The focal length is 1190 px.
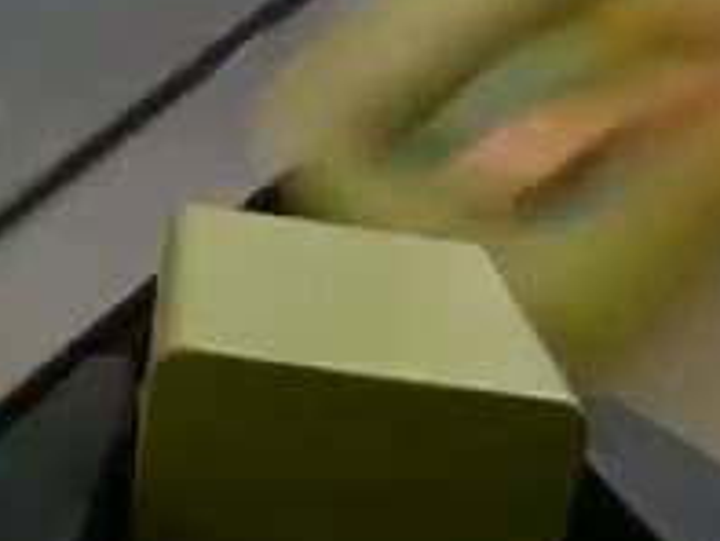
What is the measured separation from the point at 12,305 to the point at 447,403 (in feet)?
5.647

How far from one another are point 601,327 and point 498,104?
0.373 ft

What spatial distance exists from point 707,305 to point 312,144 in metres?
0.128

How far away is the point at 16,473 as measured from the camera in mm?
78

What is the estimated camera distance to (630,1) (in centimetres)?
47.3

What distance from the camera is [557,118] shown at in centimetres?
42.2

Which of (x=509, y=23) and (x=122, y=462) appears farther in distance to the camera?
(x=509, y=23)

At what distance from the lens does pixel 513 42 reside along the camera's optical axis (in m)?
0.460

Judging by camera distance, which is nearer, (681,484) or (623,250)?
(681,484)

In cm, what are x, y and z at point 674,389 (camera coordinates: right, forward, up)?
(8.8, 36.0, -3.4)

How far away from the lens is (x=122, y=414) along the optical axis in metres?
0.090

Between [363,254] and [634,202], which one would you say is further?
[634,202]

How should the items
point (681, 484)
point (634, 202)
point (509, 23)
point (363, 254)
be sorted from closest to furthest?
1. point (681, 484)
2. point (363, 254)
3. point (634, 202)
4. point (509, 23)

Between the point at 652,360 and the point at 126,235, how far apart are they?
147.4 centimetres

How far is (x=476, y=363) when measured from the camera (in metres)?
0.084

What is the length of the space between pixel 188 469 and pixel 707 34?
1.297 ft

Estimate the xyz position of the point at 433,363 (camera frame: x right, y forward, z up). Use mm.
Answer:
(5, 83, -6)

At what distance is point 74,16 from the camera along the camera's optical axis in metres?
2.287

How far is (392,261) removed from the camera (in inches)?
4.07

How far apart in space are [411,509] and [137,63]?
2.113 metres

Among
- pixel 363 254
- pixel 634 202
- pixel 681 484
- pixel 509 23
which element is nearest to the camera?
pixel 681 484

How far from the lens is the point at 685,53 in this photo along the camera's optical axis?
0.438m

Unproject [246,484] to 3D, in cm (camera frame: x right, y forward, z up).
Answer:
(-0.8, 8.1, -1.4)
